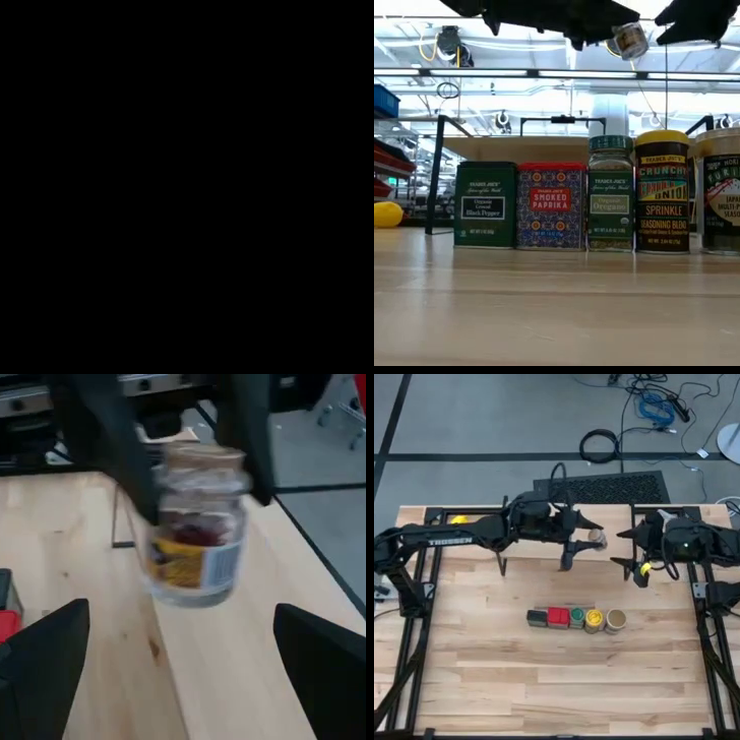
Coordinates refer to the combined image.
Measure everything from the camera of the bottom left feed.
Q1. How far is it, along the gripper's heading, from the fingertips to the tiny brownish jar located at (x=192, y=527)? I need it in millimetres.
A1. Approx. 16 millimeters

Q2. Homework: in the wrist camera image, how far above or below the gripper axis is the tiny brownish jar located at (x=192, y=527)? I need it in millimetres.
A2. 26 millimeters up

